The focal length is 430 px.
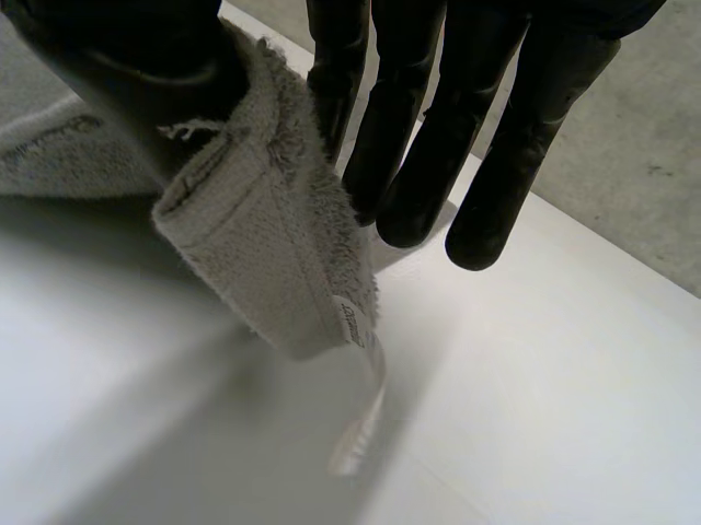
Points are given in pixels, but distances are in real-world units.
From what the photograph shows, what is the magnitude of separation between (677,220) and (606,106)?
176 millimetres

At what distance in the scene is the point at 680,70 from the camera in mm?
510

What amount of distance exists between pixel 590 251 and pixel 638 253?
0.391ft

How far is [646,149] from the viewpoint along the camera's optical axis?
0.551 meters

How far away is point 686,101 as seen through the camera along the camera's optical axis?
1.695ft

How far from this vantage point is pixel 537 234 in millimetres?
501

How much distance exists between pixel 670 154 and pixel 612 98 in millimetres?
101

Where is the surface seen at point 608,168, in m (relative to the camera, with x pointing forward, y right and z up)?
(0.579, 0.354, 0.122)

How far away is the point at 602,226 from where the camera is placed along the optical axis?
60.4 centimetres

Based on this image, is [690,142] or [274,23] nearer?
[690,142]

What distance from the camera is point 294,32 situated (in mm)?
732

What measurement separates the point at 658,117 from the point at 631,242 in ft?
0.541

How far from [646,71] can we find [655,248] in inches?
9.06

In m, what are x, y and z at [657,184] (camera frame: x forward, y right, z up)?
(0.557, 0.406, 0.098)

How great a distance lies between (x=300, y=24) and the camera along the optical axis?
2.365ft

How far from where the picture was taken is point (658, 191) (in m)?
0.559

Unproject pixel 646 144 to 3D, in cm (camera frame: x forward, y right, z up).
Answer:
(54.9, 38.6, 14.7)

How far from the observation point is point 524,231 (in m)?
0.490
